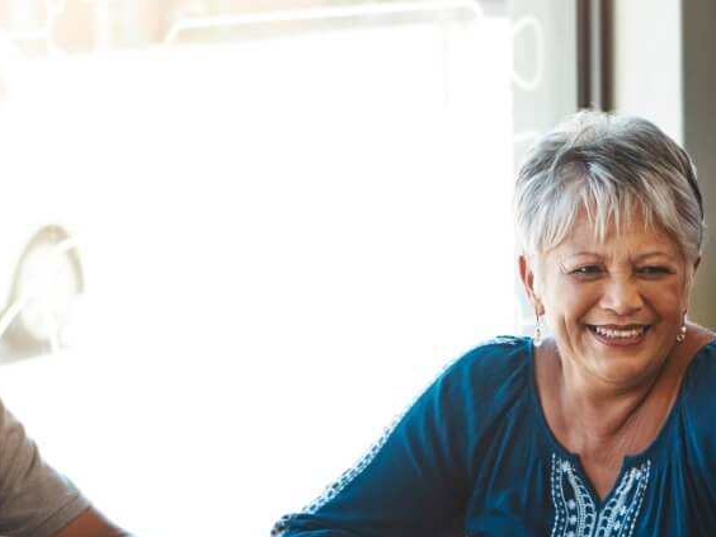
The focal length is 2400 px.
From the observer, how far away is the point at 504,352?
9.27 ft

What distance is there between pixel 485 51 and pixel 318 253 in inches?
24.2

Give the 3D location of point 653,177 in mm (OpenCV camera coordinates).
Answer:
(332, -103, 2690)

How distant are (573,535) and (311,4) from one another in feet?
6.04

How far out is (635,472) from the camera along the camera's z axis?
8.58 ft

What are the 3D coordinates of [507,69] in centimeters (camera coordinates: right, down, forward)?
(30, -40, 480)

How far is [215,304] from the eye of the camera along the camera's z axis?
13.7 feet

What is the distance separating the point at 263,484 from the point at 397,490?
5.17 ft

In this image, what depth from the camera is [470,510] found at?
2773 mm

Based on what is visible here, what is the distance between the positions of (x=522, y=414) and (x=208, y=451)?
5.01ft

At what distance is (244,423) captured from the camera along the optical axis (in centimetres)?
427

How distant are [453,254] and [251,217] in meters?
0.64

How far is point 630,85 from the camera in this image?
4.96m

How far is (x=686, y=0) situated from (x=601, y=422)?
2.34m

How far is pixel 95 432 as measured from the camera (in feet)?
13.1

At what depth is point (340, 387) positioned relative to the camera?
4.49m

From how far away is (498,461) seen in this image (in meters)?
2.75

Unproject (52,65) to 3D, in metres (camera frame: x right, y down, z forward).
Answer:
(-0.48, -0.32, 3.79)
